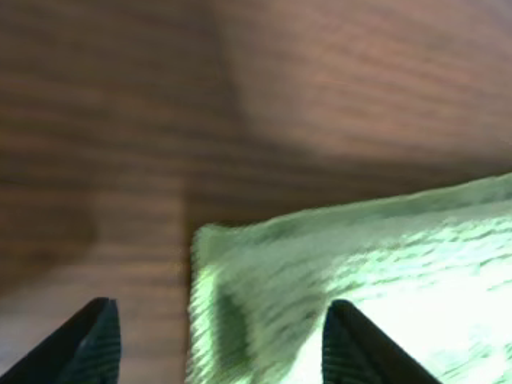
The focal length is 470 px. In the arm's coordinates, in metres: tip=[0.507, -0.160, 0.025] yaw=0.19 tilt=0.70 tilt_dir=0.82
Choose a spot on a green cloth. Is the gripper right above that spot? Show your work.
Green cloth: pixel (482, 265)
Where the gripper would land: (146, 280)
Offset right in the image: about 0.122 m
Offset up in the image: about -0.010 m, after correcting for the viewing angle (in raw pixels, the point is above the landing spot)
Image right, in the arm's axes = (cos(yaw), sin(yaw)) = (cos(0.19), sin(0.19)) = (0.982, 0.189)
Image up, in the arm's axes = (-sin(yaw), cos(yaw)) = (-0.189, 0.982)
Move = offset right * image right + offset up * image up = 0.122 * (0.982, 0.189) + (-0.010) * (-0.189, 0.982) = (0.122, 0.013) m
Goal = tip + move = (0.507, -0.160) + (0.122, 0.013) = (0.629, -0.147) m
Distance to move = sqrt(0.122^2 + 0.013^2) = 0.123 m
Lined up (within 0.02 m)? 0.123 >= 0.02, so no
